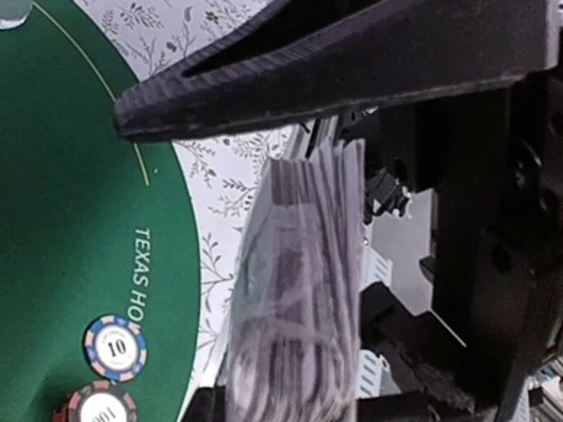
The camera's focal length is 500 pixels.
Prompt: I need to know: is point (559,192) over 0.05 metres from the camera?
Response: yes

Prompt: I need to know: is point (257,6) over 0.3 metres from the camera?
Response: yes

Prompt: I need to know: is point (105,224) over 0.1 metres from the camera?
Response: yes

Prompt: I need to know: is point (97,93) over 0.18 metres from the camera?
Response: yes

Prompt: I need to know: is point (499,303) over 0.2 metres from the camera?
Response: no

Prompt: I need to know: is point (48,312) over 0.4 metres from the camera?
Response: no

